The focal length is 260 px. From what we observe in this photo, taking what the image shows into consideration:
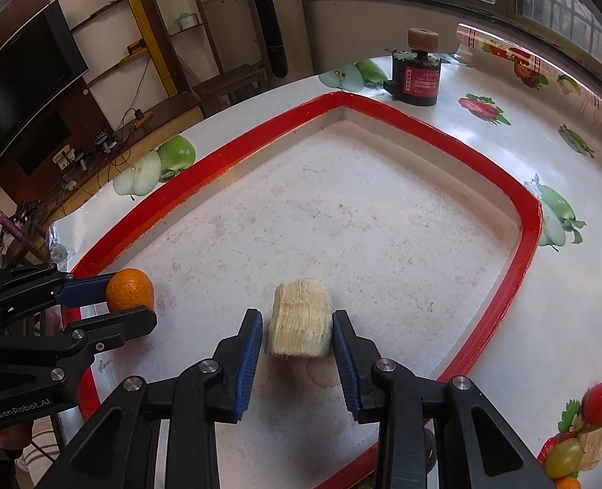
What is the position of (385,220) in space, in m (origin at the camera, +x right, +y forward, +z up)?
(0.054, 0.160, 0.016)

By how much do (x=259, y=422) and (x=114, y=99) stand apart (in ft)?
6.846

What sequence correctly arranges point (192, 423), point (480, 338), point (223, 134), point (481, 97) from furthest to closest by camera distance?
1. point (481, 97)
2. point (223, 134)
3. point (480, 338)
4. point (192, 423)

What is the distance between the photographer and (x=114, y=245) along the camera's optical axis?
0.529ft

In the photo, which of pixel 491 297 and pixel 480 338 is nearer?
pixel 480 338

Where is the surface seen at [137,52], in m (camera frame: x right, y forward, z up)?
(-1.093, 1.132, 1.319)

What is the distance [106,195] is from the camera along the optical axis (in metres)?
0.207

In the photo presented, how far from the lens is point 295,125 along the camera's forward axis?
21.1cm

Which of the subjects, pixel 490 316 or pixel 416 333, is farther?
pixel 416 333

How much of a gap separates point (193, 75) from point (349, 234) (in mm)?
2001

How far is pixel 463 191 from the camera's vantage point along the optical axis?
0.164 meters

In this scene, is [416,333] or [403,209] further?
[403,209]

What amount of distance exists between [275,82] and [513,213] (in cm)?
193.9

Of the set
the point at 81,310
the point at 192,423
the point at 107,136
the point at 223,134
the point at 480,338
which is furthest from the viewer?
the point at 107,136

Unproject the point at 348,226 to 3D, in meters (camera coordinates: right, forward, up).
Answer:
(0.030, 0.162, 0.012)

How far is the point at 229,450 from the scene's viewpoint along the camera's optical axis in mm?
97

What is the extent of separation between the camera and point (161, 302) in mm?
149

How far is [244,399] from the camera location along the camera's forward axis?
2.84 inches

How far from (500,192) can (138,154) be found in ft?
5.666

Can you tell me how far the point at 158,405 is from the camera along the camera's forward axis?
60 millimetres

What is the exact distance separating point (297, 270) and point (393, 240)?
61 millimetres

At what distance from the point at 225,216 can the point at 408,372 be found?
15.4 cm

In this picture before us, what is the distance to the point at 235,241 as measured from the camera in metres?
0.168
